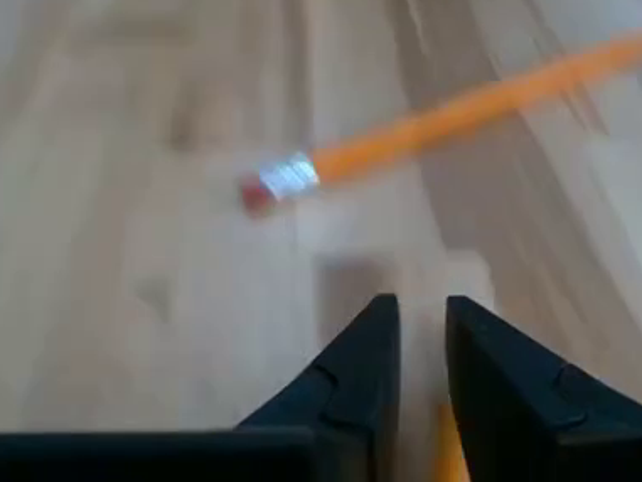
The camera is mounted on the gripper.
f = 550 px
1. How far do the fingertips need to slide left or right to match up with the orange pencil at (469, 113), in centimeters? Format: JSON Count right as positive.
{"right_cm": 2.0}
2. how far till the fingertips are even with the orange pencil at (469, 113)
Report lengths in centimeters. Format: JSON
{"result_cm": 9.0}
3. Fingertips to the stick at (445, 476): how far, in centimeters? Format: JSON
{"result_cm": 3.2}
